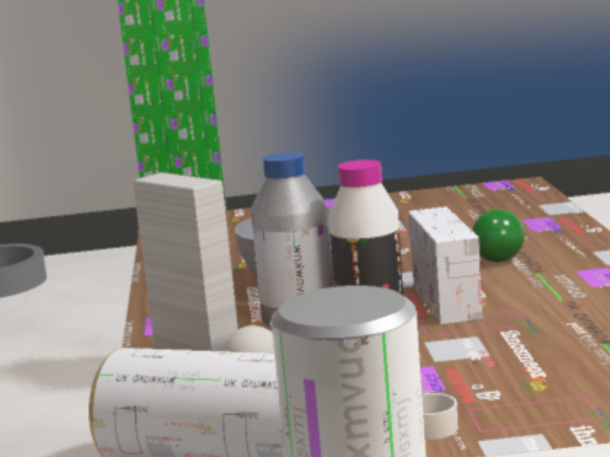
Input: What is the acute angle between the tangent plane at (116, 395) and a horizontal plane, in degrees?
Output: 55
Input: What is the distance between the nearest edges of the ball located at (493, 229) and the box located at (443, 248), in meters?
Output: 0.044
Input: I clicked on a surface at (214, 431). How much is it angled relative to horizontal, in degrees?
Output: 84
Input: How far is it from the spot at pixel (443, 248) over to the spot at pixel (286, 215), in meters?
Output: 0.113
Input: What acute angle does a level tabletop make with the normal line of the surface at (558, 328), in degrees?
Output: 90
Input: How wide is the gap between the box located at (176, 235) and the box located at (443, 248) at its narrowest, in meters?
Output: 0.150
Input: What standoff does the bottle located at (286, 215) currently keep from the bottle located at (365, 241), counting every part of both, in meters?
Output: 0.006
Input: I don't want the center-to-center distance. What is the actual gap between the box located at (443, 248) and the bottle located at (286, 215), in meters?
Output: 0.067
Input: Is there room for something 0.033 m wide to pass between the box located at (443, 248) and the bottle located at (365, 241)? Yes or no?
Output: No
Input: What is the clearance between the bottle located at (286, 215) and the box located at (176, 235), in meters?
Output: 0.073
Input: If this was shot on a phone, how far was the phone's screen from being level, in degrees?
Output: 75
